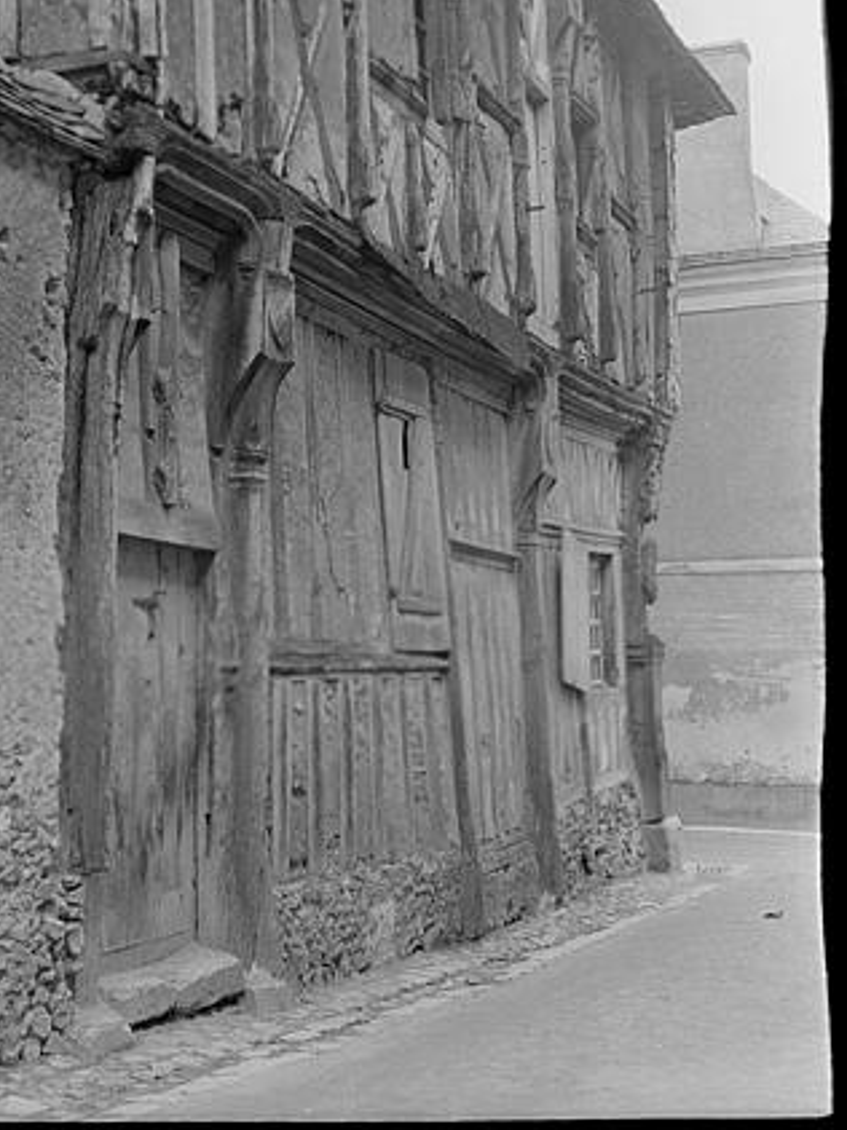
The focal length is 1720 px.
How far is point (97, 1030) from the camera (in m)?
5.504
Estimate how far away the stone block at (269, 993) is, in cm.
663.7
